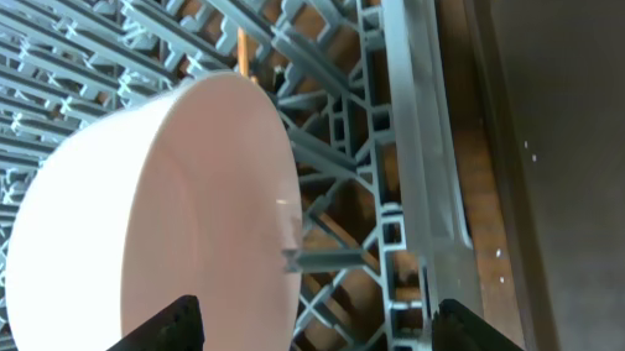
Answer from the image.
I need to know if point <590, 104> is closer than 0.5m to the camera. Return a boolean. true
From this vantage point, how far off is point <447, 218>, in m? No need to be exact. I'd estimate 0.18m.
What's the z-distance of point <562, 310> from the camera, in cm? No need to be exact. The depth is 20cm.
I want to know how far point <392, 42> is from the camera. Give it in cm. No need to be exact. It's about 16cm away.
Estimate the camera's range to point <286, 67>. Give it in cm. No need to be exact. About 28cm.
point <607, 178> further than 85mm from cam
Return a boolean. true
